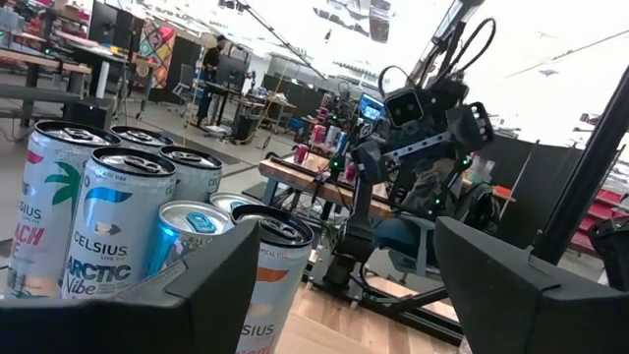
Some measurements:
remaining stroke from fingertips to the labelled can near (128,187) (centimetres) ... 8.9
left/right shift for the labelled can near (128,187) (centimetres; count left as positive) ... +12.9
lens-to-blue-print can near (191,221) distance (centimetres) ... 21.4
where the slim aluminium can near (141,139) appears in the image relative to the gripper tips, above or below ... above
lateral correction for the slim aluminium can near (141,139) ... left
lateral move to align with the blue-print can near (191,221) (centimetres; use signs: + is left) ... +9.5
